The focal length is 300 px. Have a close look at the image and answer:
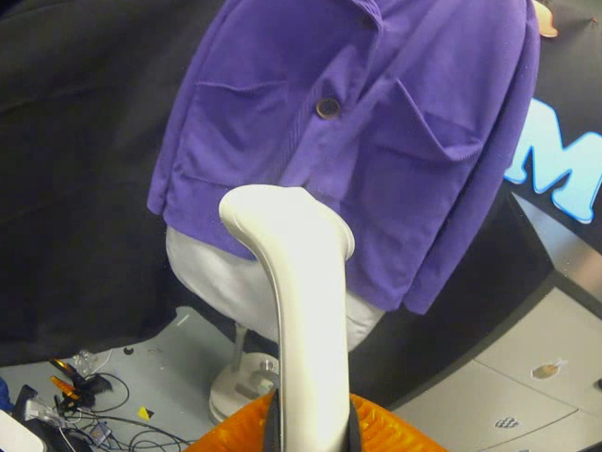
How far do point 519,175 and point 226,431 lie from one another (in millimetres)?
840

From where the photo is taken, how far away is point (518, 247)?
29.8cm

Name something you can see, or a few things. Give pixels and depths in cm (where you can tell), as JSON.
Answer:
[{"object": "white box", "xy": [17, 442]}, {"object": "white garment steamer", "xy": [303, 312], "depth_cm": 12.4}, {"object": "grey cabinet", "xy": [544, 376], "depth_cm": 21.0}, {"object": "white mannequin torso", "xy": [230, 279], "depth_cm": 34.9}, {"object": "purple jacket", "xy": [349, 100], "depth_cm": 22.4}, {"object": "grey floor", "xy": [174, 367], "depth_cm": 105.0}]

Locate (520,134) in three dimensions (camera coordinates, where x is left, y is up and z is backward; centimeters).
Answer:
(-20.1, 10.9, -21.7)

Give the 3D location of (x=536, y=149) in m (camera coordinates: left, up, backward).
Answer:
(-0.594, 0.256, -0.585)

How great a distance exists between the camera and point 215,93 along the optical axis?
0.950 feet

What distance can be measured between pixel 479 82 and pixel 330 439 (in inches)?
11.85

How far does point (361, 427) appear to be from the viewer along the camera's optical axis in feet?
0.30

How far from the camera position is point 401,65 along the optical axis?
204 millimetres

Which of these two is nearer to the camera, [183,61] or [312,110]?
[312,110]

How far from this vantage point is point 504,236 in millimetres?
361

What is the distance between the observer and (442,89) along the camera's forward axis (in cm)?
21.2

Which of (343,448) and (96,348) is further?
(96,348)

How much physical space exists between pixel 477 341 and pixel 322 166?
0.853 ft

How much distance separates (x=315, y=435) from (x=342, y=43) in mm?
306

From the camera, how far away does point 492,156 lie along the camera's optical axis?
230mm

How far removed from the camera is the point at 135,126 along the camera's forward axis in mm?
698

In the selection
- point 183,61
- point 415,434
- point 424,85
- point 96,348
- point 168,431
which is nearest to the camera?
point 415,434
